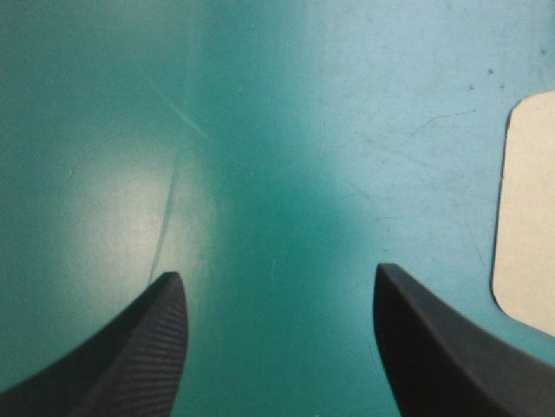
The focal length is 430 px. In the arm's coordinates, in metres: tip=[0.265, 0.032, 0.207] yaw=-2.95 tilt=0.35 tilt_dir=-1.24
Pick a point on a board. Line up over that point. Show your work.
Board: at (529, 217)
Going straight down, the gripper lands at: (287, 235)
Error right in the picture ~ 0.135 m
Error up in the picture ~ 0.009 m
Picture right, in the arm's axes = (cos(yaw), sin(yaw)) = (cos(-2.95), sin(-2.95)) = (-0.982, -0.190)
Picture up, in the arm's axes = (-sin(yaw), cos(yaw)) = (0.190, -0.982)
Move = error right * picture right + error up * picture up = 0.135 * (-0.982, -0.190) + 0.009 * (0.190, -0.982) = (-0.131, -0.034) m
New position = tip + move = (0.265, 0.032) + (-0.131, -0.034) = (0.134, -0.002) m
Length of the move = sqrt((-0.131)**2 + (-0.034)**2) = 0.135 m
Lined up already (within 0.02 m)? 0.135 >= 0.02, so no
